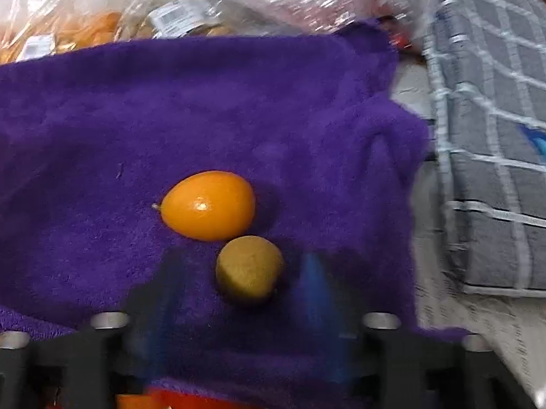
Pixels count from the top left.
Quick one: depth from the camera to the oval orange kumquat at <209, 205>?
Somewhere near 0.14 meters.

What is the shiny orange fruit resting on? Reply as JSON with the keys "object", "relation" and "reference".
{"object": "shiny orange fruit", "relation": "on", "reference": "purple cloth"}

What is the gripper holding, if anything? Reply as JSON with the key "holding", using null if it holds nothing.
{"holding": null}

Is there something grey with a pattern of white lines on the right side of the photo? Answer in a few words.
Yes, there is.

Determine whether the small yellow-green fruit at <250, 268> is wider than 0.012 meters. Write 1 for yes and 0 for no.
1

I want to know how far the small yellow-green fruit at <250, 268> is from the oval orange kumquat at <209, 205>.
Estimated: 0.03 meters.

